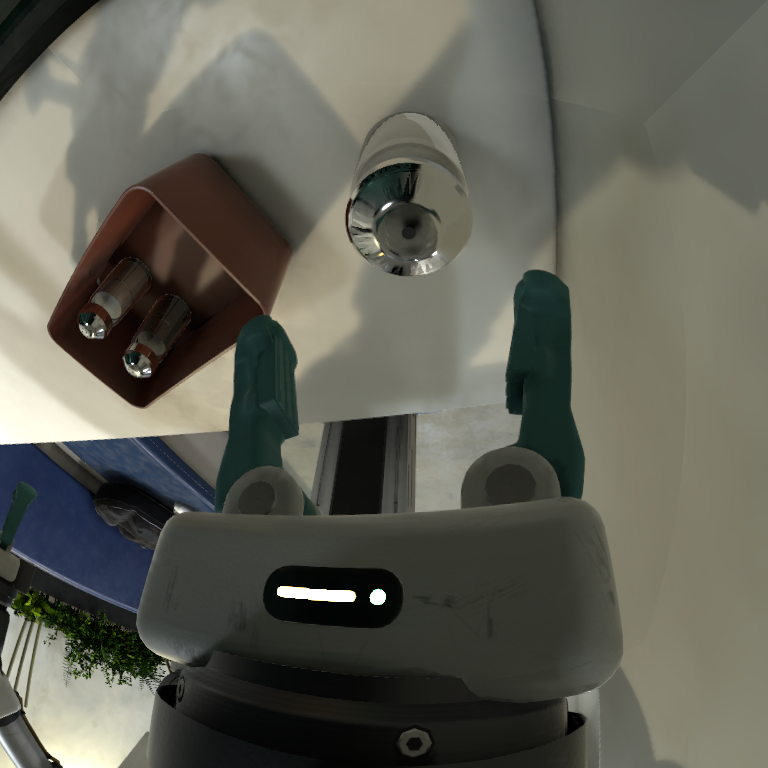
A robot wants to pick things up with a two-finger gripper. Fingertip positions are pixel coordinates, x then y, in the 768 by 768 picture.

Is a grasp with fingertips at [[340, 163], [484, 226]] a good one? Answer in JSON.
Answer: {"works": true}

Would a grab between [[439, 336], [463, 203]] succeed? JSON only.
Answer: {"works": false, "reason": "finger_hits_object"}

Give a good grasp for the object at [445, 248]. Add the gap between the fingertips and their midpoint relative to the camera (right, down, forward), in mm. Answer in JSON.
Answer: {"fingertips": [[328, 205], [490, 209]], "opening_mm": 76, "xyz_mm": [12, -83, 165]}

